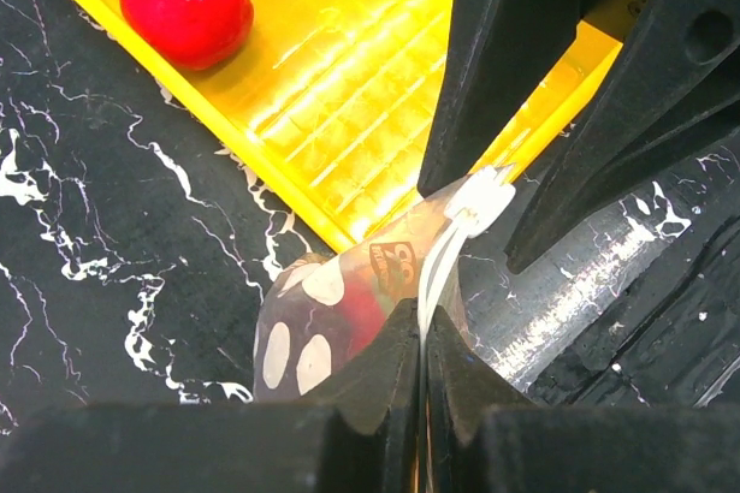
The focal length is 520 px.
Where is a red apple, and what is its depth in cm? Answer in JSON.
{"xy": [185, 4], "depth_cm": 31.9}
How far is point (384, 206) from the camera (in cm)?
37.9
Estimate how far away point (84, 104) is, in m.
0.377
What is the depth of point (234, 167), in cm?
37.8
